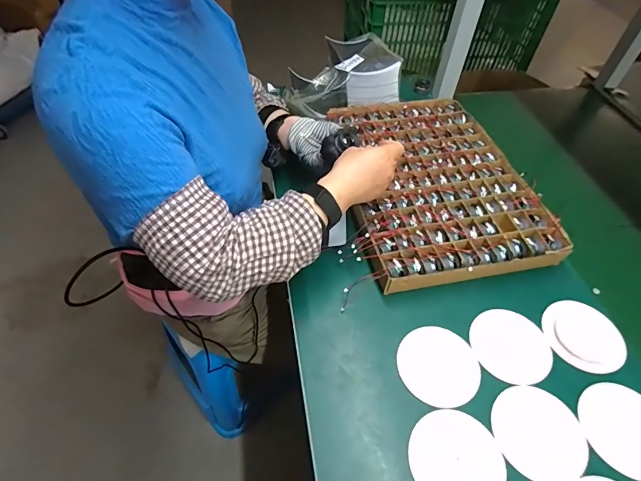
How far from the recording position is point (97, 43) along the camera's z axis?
1.229ft

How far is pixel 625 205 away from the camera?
0.83 m

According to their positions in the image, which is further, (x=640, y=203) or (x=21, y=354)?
(x=21, y=354)

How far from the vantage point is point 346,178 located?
0.49 metres

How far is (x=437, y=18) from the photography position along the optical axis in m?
1.23

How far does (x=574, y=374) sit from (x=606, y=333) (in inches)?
3.17

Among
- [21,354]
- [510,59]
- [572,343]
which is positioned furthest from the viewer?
[510,59]

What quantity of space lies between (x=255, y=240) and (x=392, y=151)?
0.734 ft

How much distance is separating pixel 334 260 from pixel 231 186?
0.600 ft

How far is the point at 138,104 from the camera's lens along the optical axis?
36.9 cm

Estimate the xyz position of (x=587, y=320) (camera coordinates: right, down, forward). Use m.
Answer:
(0.362, 0.108, 0.507)

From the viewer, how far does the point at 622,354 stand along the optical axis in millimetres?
481

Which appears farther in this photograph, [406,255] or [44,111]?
[406,255]

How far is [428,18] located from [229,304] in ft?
3.74

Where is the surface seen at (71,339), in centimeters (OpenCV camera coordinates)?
(-90.2, 35.8, 135.4)

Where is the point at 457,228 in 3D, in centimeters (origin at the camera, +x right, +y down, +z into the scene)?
(20.9, -1.8, 57.3)

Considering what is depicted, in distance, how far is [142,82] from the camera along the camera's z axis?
0.38m

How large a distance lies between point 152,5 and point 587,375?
0.68 meters

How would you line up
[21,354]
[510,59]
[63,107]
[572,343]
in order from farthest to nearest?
[510,59] → [21,354] → [572,343] → [63,107]

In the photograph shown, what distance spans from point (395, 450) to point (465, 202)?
1.252ft

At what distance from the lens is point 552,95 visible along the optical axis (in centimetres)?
101.0

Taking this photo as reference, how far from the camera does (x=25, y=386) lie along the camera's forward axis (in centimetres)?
129.4
